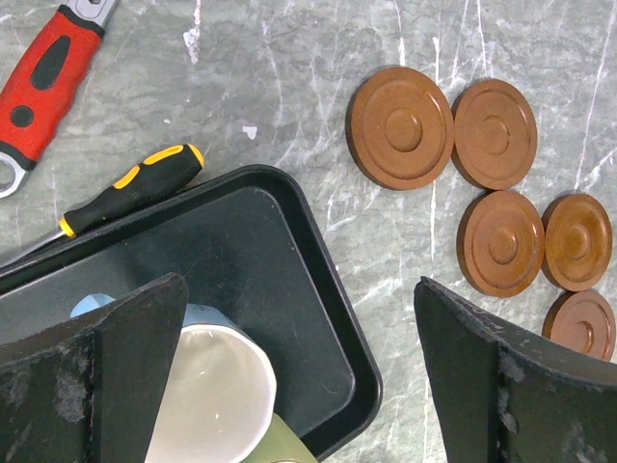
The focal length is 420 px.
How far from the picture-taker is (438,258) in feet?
1.32

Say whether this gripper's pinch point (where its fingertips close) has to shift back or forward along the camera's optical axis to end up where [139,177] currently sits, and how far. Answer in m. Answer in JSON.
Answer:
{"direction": "forward", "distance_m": 0.134}

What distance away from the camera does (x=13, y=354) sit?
78 millimetres

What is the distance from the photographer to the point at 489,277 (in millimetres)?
413

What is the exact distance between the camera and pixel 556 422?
61 millimetres

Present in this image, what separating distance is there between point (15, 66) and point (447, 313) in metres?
0.30

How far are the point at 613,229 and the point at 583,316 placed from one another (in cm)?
11.8

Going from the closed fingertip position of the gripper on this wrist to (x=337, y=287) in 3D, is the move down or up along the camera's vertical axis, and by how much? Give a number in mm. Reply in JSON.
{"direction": "down", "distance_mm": 28}

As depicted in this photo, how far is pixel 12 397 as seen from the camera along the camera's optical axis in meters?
0.07

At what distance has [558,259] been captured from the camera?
0.45 m

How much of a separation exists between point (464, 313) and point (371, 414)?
286mm

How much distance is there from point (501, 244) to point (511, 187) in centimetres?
6.3

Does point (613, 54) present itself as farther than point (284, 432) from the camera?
Yes

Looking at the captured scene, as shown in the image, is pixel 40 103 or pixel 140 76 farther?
pixel 140 76

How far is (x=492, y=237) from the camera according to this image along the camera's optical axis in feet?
1.37

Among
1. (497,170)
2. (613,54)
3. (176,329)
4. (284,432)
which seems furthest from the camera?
(613,54)

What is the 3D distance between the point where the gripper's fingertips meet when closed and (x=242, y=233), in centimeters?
19.2

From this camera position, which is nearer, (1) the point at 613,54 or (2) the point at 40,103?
(2) the point at 40,103

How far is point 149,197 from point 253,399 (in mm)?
150

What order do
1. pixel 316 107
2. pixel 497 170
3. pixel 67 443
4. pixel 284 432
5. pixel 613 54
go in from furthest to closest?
pixel 613 54, pixel 497 170, pixel 316 107, pixel 284 432, pixel 67 443

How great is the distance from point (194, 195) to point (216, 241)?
45mm

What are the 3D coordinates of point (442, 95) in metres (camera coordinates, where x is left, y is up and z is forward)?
(-0.126, 0.127, 0.386)

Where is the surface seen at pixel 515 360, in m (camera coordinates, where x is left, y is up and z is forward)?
(-0.038, -0.024, 0.075)

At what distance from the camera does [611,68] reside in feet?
1.60

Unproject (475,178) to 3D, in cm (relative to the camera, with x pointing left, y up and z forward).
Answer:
(-16.3, 5.1, 40.3)

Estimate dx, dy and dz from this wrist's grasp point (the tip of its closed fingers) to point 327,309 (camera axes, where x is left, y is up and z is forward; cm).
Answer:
(-2.0, -4.8, 20.9)

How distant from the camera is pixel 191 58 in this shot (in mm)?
319
